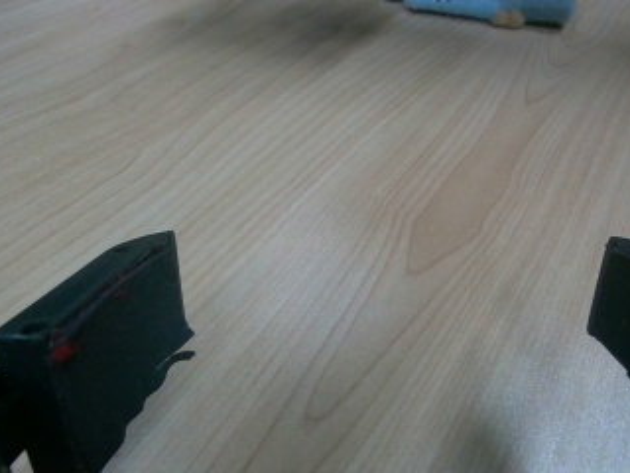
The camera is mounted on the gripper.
Q: The spot at pixel [276, 223] and the spot at pixel [195, 245]: distance?
A) 3 centimetres
B) 5 centimetres
A: A
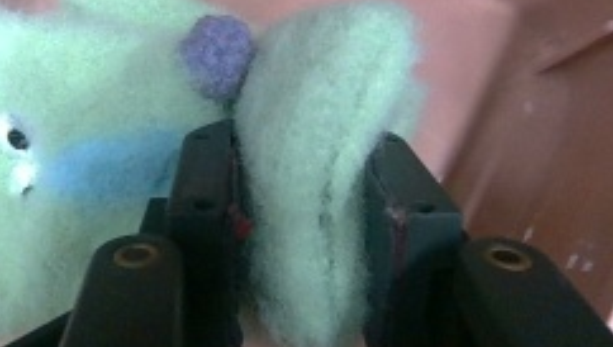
Q: The spot at pixel [203, 198] and the spot at pixel [368, 117]: distance?
A) 12 centimetres
B) 6 centimetres
C) 2 centimetres
D) 3 centimetres
A: D
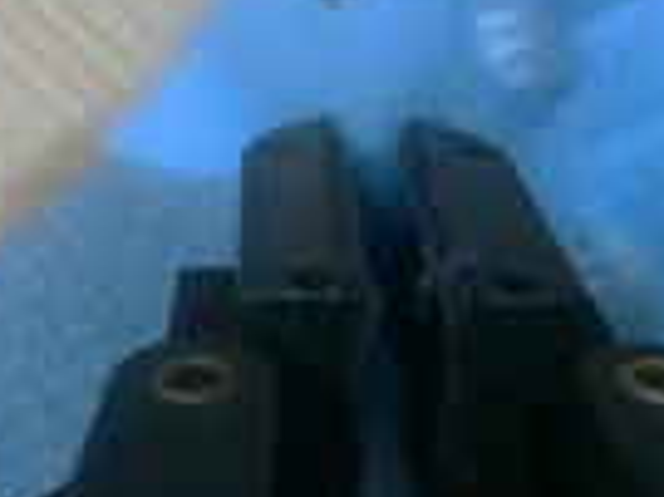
Q: The spot at pixel [504, 391] and the spot at pixel [302, 125]: distance?
A) 1 centimetre
B) 2 centimetres
C) 4 centimetres
A: C
